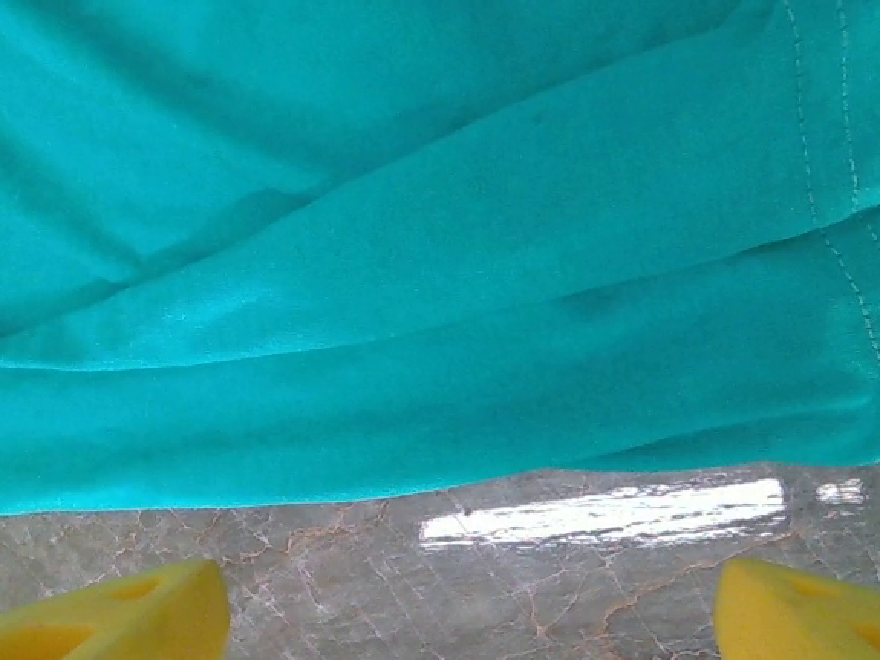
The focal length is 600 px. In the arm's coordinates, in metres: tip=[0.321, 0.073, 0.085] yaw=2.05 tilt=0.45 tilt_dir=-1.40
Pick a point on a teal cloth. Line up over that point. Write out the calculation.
Teal cloth: at (306, 251)
Where the gripper would land: (576, 431)
Offset right in the picture ≈ -0.070 m
Offset up in the picture ≈ 0.042 m
Picture right, in the arm's axes = (cos(yaw), sin(yaw)) = (cos(2.05), sin(2.05)) = (-0.461, 0.887)
Picture up, in the arm's axes = (-sin(yaw), cos(yaw)) = (-0.887, -0.461)
Move = offset right · picture right + offset up · picture up = -0.070 · (-0.461, 0.887) + 0.042 · (-0.887, -0.461) = (-0.005, -0.081) m
Goal = tip + move = (0.321, 0.073) + (-0.005, -0.081) = (0.316, -0.008) m
Distance to move = √((-0.005)² + (-0.081)²) = 0.081 m
Already lined up (within 0.02 m)? 0.081 ≥ 0.02, so no
